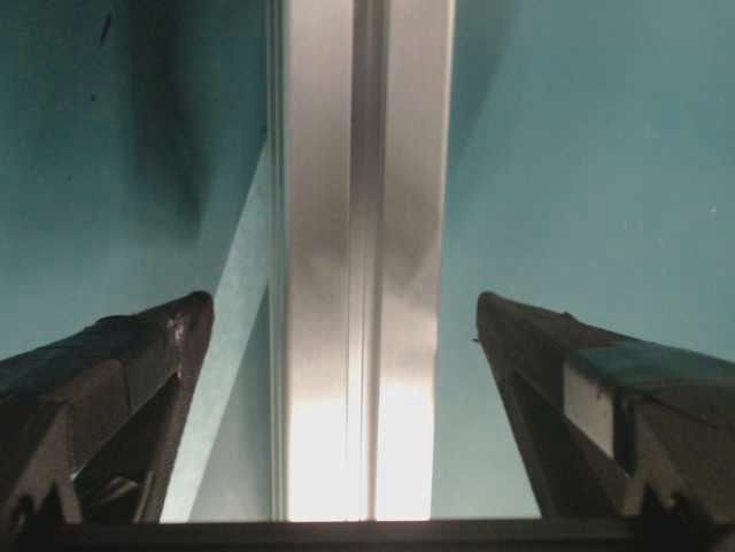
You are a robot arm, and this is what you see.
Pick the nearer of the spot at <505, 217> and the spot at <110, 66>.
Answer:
spot at <110, 66>
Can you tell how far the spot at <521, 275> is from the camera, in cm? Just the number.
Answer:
20.5
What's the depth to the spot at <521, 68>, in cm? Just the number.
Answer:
19.7
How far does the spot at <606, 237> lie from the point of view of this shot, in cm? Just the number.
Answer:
20.7
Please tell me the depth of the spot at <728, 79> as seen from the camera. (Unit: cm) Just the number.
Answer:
20.1
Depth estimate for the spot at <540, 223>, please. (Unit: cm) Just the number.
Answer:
20.3
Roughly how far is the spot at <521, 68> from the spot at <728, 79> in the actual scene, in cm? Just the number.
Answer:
5.9
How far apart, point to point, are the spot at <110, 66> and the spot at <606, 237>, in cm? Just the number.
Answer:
13.9
